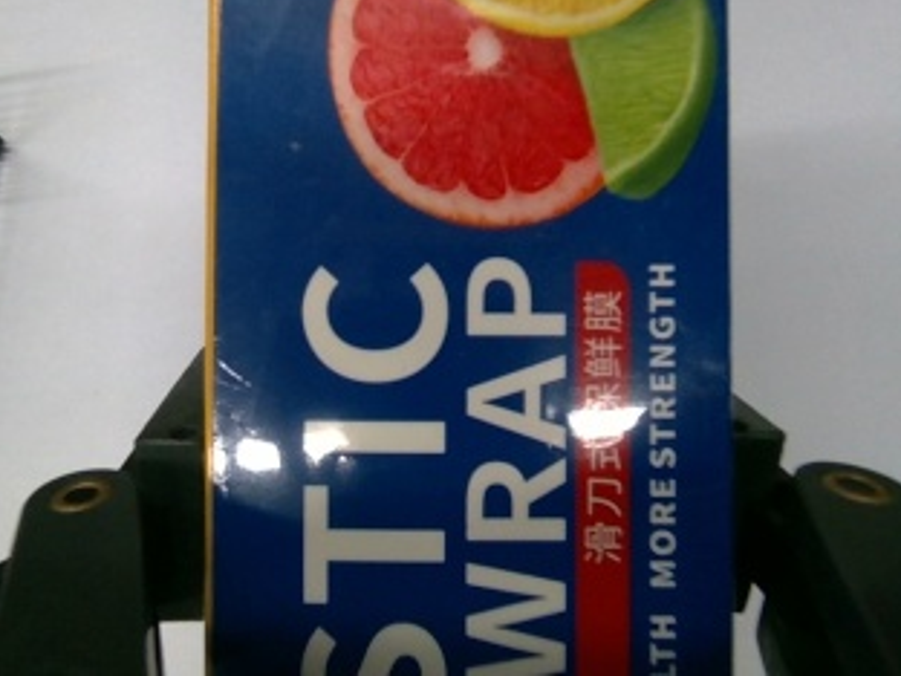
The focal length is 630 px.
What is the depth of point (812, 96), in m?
0.222
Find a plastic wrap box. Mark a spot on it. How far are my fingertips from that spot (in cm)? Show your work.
Where the fingertips would meet: at (426, 365), depth ≈ 11.2 cm
Plastic wrap box: at (469, 359), depth ≈ 5.7 cm
Forward = object depth − fingertip depth = 5.7 − 11.2 = -5.5 cm
Right of the fingertips ≈ -0.1 cm
Down from the fingertips ≈ -0.4 cm
Straight-line distance = √(forward² + right² + down²) = √((-5.5)² + (-0.1)² + (-0.4)²) = 5.5 cm
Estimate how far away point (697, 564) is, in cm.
5.7
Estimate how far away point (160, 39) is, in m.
0.284
